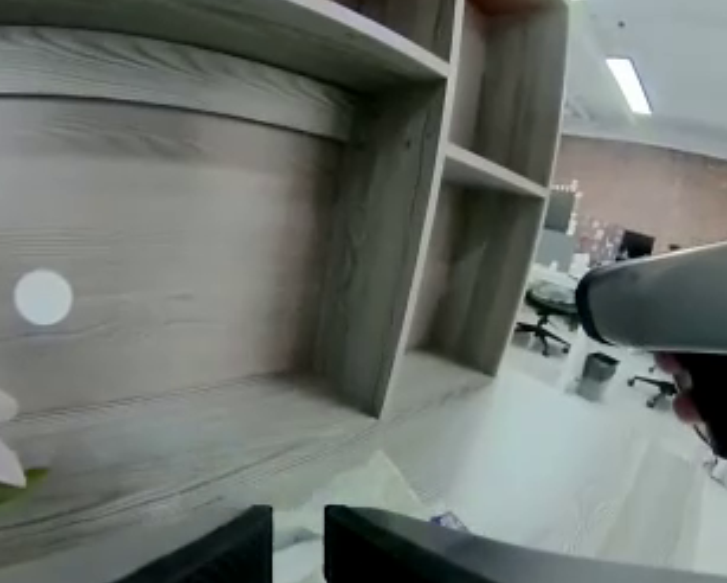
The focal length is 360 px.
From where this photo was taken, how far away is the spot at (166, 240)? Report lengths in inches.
From the lens, the spot at (166, 240) is about 11.4 inches away.
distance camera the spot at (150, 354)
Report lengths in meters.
The spot at (150, 354) appears at a camera distance of 0.301 meters.
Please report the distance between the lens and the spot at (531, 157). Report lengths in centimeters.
The spot at (531, 157) has a depth from the camera of 48.4 centimeters.
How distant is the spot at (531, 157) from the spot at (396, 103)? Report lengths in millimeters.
From the spot at (396, 103) to the spot at (531, 157) it is 252 millimeters.
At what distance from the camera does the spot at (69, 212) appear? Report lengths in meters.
The z-distance from the camera to the spot at (69, 212) is 0.226 meters.
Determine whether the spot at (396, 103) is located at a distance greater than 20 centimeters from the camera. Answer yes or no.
yes
